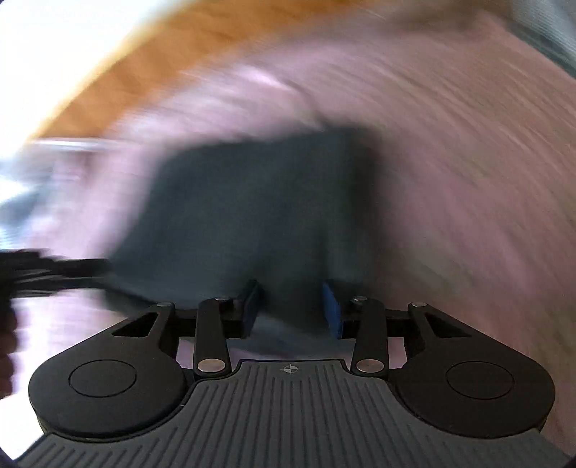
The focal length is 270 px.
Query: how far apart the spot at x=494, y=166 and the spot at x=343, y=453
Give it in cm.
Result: That's roughly 28.4 cm.
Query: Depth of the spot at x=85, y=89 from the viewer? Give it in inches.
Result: About 15.7 in.
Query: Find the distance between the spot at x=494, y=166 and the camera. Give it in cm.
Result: Roughly 20.9 cm from the viewpoint.
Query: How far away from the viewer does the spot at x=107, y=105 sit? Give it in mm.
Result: Maybe 452 mm.
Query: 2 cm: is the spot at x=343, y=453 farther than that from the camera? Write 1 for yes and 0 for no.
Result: 1
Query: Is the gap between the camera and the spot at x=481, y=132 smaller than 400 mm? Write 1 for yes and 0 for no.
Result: 1
